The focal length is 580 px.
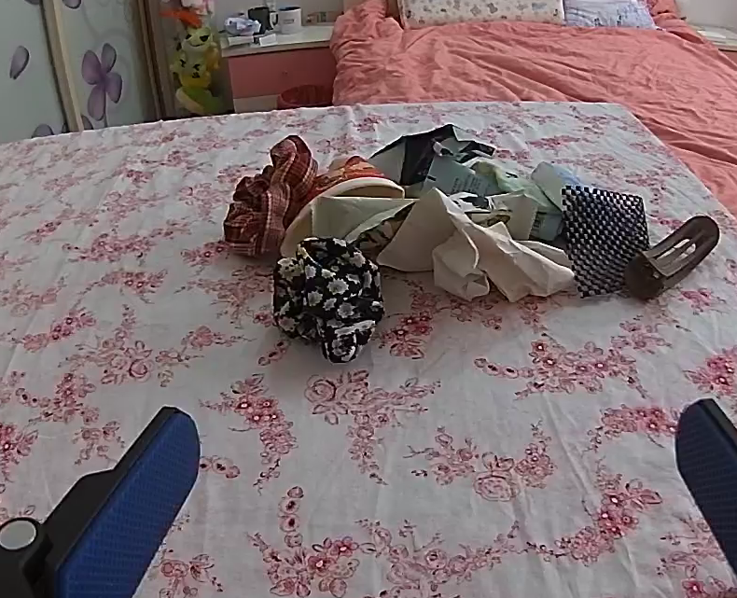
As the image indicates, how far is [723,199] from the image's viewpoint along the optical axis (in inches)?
37.03

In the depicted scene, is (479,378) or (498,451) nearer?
(498,451)

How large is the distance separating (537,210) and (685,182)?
204 mm

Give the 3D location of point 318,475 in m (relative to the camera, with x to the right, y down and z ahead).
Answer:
(-0.025, 0.085, 0.269)

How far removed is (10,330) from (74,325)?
57 mm

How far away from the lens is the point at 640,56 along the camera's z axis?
5.566 ft

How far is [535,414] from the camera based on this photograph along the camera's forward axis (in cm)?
28.9

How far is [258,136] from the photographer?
23.45 inches

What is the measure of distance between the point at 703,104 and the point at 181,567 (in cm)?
166.3

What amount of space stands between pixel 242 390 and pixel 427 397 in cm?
10.2

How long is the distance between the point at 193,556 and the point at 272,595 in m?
0.04

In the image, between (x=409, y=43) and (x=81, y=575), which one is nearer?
(x=81, y=575)

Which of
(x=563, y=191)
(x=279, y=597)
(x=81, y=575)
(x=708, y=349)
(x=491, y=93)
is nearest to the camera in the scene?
(x=81, y=575)

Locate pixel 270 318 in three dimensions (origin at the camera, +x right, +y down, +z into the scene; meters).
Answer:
(-0.062, 0.013, 0.362)

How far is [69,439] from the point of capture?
28.7cm

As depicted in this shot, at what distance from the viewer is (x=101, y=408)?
304mm

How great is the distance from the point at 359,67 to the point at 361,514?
155.6 cm

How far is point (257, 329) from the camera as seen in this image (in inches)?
13.95

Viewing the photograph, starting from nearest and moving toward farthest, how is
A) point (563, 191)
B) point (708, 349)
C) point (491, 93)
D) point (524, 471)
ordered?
point (524, 471)
point (708, 349)
point (563, 191)
point (491, 93)

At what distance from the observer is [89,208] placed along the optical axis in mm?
494

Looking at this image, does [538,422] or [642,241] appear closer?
[538,422]

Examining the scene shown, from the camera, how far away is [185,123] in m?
0.65

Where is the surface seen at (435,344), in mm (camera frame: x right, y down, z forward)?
(39, 27, 336)
